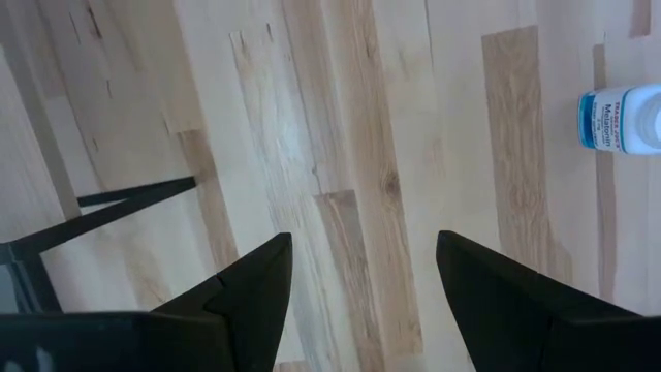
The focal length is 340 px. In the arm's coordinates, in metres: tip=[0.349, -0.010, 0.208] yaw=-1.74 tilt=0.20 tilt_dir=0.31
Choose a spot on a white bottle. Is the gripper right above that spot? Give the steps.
White bottle: at (621, 110)
Going straight down, the gripper lands at: (365, 170)
Error right in the image ~ 0.187 m
Error up in the image ~ 0.052 m
Image right, in the arm's axes = (cos(yaw), sin(yaw)) = (cos(-1.74), sin(-1.74)) = (-0.168, -0.986)
Image up, in the arm's axes = (-sin(yaw), cos(yaw)) = (0.986, -0.168)
Move = error right * image right + error up * image up = 0.187 * (-0.168, -0.986) + 0.052 * (0.986, -0.168) = (0.020, -0.193) m
New position = tip + move = (0.349, -0.010) + (0.020, -0.193) = (0.369, -0.203) m
Length of the move = sqrt(0.020**2 + (-0.193)**2) = 0.194 m
Lined up (within 0.02 m)? 0.194 >= 0.02, so no
